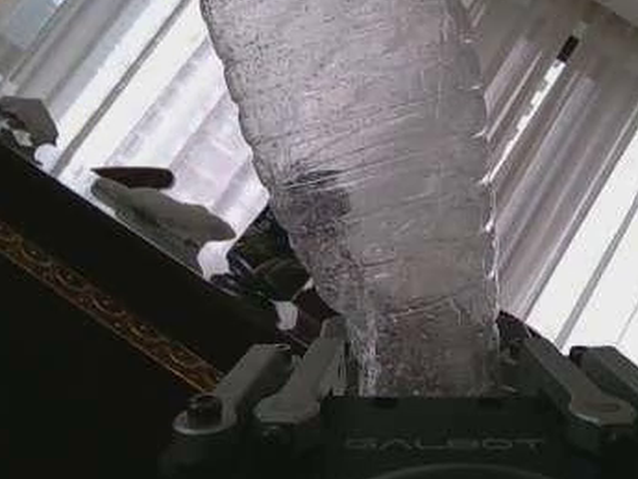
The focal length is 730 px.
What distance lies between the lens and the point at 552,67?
2695 mm

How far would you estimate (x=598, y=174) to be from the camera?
2634mm

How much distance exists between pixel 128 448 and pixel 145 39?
8.603 ft

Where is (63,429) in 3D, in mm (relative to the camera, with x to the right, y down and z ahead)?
(-116, 86, 352)

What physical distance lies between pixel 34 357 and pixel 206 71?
2.474 metres

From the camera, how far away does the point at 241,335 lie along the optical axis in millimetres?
349

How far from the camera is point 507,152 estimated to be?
8.620ft

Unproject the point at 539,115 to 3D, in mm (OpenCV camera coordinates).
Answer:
(841, -473, 2671)

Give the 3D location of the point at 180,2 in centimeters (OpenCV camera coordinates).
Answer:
(-53.2, -91.4, 276.3)

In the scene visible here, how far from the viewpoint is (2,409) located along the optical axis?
356 mm

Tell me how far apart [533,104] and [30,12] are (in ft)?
6.465

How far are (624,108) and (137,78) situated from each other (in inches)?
73.12

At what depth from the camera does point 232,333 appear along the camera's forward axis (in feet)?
1.143

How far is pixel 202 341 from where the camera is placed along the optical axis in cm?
34.8

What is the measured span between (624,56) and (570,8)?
284mm

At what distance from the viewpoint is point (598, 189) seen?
262.6 cm

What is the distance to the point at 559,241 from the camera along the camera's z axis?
2.609 m

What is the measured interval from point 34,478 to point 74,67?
8.697ft
